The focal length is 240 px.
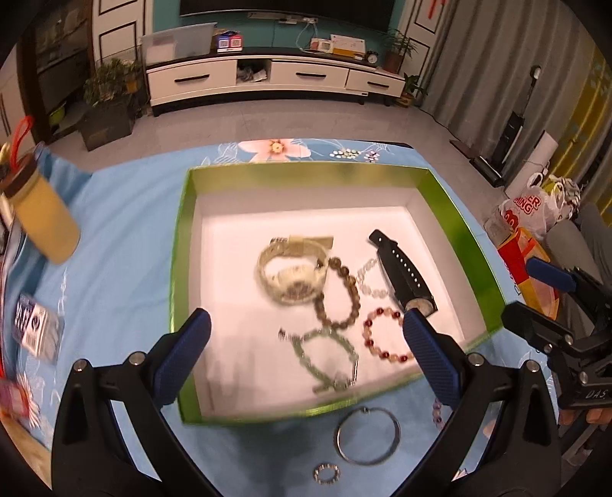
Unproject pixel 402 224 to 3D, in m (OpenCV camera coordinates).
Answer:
(0.129, -0.023, 0.293)

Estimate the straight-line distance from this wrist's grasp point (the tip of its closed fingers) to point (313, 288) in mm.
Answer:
63

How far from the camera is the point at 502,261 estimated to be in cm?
29.7

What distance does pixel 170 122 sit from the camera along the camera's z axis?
1194 millimetres

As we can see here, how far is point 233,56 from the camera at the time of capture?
109.1 cm

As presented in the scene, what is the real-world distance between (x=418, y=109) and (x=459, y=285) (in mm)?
2675

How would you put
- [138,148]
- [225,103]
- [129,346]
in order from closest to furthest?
[129,346] < [138,148] < [225,103]

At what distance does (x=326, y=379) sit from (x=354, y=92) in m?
2.005

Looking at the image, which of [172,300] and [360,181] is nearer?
[172,300]

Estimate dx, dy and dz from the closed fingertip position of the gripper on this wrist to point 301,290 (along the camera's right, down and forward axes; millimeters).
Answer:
(-3, 5, 62)

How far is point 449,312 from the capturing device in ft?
0.750

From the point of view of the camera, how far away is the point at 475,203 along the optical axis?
1191mm

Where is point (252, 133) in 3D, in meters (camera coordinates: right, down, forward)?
(-0.301, -0.611, 1.205)

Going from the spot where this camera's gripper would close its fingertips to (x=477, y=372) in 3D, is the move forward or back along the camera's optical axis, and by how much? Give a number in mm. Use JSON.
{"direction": "back", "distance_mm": 76}

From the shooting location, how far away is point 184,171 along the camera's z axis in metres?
0.293

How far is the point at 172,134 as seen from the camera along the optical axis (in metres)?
1.116

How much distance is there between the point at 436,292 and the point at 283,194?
0.687ft

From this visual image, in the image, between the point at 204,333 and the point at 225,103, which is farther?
the point at 225,103

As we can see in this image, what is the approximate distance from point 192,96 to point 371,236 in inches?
63.10

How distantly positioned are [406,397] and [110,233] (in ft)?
1.221

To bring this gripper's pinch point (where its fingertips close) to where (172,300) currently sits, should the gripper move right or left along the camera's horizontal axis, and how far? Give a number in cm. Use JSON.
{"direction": "left", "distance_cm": 8.1}

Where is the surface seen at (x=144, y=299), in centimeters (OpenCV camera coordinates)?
(-15.8, 5.5, 18.4)

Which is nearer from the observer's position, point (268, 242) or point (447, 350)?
point (447, 350)

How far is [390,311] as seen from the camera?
8.55 inches

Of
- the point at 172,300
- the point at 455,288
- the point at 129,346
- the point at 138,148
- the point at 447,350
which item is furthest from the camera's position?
the point at 138,148

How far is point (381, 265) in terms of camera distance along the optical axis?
25.0cm

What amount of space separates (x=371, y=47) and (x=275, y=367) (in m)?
2.338
